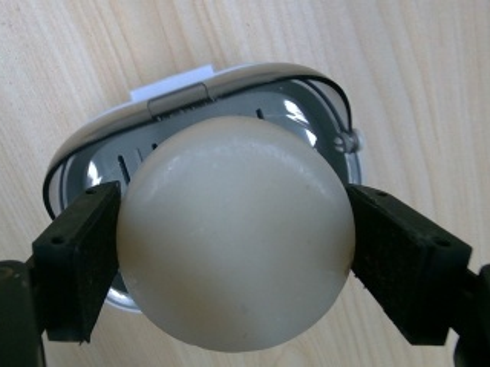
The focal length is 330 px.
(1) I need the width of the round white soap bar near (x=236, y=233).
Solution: Approx. 2.3in
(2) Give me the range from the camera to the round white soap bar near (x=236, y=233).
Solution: Approx. 3.0in
